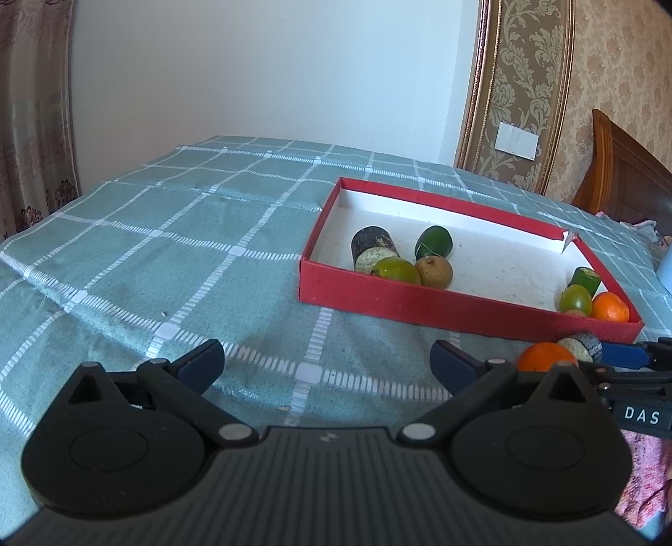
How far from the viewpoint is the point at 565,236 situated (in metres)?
0.325

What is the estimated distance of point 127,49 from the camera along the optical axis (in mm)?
608

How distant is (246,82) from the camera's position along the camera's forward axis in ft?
2.413

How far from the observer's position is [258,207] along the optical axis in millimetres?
338

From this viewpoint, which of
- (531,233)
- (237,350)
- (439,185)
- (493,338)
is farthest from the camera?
(439,185)

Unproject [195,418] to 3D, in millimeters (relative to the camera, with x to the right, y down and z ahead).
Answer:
(-31, 36, 64)

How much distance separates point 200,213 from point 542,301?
0.355 meters

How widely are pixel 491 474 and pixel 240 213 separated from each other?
317mm

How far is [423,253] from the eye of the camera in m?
0.251

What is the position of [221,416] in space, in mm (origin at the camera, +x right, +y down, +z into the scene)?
(-26, 36, 66)

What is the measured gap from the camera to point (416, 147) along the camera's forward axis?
879 millimetres

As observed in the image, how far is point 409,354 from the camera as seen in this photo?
18.2 centimetres

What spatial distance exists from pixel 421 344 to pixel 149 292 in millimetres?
191

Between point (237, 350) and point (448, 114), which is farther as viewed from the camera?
point (448, 114)

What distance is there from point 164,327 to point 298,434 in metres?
0.149

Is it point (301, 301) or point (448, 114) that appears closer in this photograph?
point (301, 301)

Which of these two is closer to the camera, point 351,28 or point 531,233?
point 531,233

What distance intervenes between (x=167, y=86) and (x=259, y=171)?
57.2cm

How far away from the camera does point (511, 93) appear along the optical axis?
0.716 metres

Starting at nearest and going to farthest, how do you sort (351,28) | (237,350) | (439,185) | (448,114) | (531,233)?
(237,350), (531,233), (439,185), (351,28), (448,114)

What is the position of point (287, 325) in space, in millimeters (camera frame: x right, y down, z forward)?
(-25, 37, 192)

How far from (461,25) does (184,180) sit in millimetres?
893

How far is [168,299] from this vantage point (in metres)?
0.197
